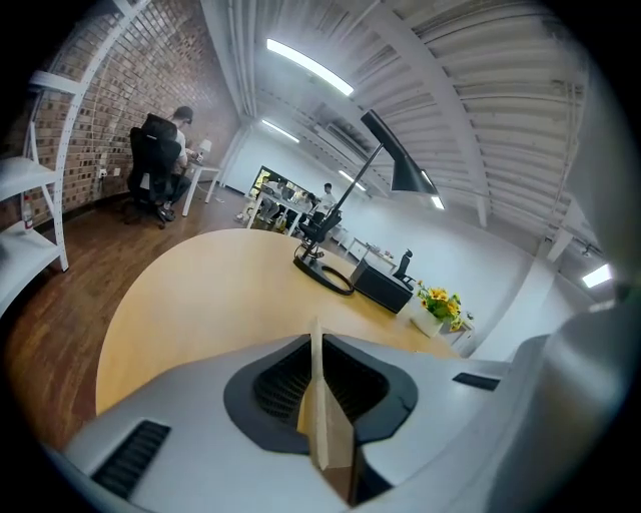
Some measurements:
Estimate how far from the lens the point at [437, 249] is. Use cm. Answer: 319.9 centimetres
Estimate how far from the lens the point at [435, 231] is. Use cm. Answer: 335.1 centimetres
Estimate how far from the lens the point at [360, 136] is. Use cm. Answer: 293.0 centimetres
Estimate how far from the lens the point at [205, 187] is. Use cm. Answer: 336.9 centimetres
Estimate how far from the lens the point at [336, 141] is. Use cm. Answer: 321.6 centimetres
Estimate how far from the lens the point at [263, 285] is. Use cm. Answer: 27.6 centimetres
